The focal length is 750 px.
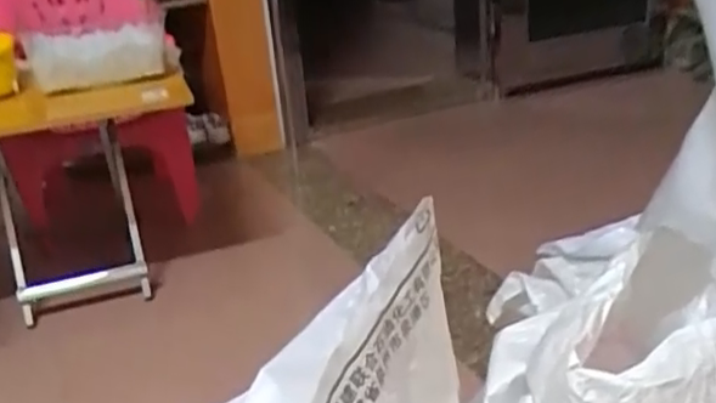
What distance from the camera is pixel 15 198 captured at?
166.9 cm

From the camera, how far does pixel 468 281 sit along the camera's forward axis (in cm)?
171.8

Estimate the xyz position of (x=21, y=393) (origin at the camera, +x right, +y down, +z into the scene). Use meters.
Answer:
(-0.690, 0.395, 1.523)

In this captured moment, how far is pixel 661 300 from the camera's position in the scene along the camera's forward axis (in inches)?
29.70

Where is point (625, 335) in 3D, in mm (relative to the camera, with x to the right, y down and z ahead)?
(269, 135, 761)

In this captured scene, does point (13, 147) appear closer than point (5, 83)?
No

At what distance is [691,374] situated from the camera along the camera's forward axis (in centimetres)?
57.3

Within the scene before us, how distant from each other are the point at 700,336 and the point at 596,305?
0.271 feet

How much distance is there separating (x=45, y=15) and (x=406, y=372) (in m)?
1.892

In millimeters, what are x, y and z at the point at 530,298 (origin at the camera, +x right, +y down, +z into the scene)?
(232, 130, 1016)

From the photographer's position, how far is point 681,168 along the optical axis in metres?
1.001

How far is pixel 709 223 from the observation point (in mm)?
934

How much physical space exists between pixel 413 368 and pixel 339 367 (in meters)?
0.094

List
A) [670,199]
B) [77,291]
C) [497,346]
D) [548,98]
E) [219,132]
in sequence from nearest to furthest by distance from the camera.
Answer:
[497,346]
[670,199]
[77,291]
[219,132]
[548,98]

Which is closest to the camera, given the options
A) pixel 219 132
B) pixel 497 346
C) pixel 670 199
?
pixel 497 346

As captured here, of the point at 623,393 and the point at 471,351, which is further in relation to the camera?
the point at 471,351

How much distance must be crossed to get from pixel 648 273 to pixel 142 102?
3.410 feet

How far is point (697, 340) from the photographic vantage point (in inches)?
23.55

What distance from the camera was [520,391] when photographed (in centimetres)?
74.4

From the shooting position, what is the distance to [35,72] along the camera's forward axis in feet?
5.047

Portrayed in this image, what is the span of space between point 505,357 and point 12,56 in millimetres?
1258

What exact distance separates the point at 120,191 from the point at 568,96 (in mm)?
1607

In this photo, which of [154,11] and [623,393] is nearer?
[623,393]
